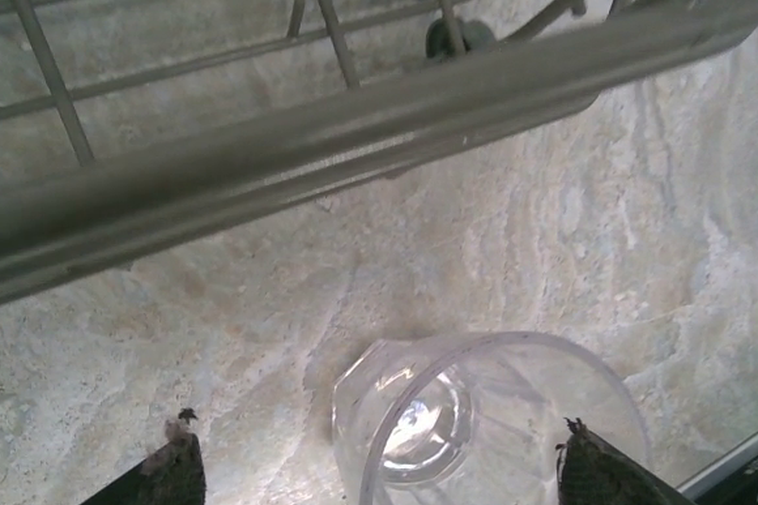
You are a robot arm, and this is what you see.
**Question:** Is the small wheel at x=476, y=33 less than 23 centimetres away from the gripper tips or not?
**Answer:** yes

